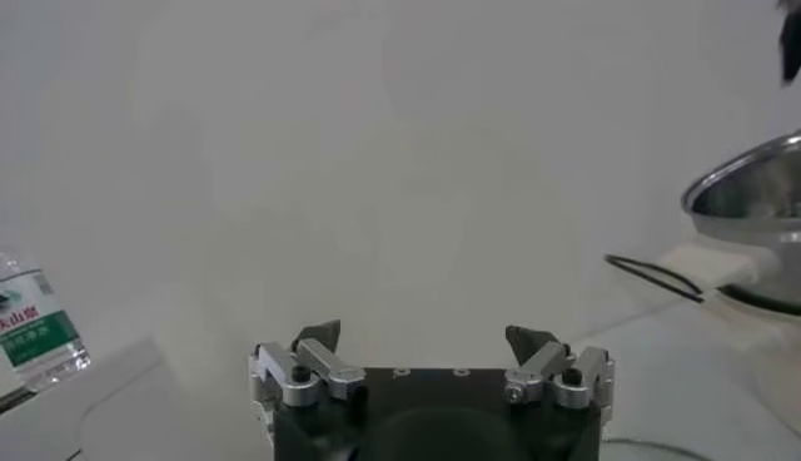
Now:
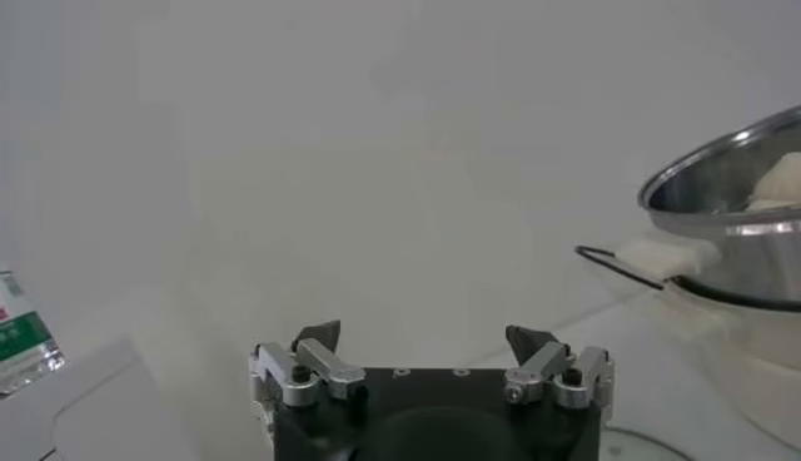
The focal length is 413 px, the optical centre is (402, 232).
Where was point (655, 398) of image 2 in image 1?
[694, 412]
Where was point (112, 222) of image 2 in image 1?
[136, 222]
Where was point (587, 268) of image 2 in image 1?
[616, 277]
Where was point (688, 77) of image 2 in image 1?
[725, 80]
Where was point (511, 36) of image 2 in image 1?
[541, 39]
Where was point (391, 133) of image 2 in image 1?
[417, 136]
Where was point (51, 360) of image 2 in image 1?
[78, 359]
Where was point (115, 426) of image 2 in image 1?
[139, 427]
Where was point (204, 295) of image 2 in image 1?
[226, 296]
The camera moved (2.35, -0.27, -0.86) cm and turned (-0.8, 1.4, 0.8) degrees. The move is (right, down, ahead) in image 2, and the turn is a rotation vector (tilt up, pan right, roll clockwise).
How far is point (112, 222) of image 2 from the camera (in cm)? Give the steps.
Match in image 1: (136, 222)
Lens distortion: small
Without the rotation = (136, 222) rotated by (0.8, -1.4, -0.8) degrees = (121, 220)
Shift in x = 121 - 112 = 9 px, too small to triangulate
Estimated depth ≈ 67.3 cm
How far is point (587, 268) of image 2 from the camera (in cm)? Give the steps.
Match in image 1: (616, 277)
Lens distortion: small
Without the rotation = (616, 277) rotated by (0.8, -1.4, -0.8) degrees = (604, 268)
Shift in x = 604 - 587 = 17 px
Pixels from centre = 604 - 402 = 202 px
Depth = (focal length * move right - pixels from centre * move ahead) / shift = (413 * 2.35 - 202 * (-0.86)) / 17 = (970.55 - (-173.72)) / 17 = 1144.27 / 17 = 67.3 cm
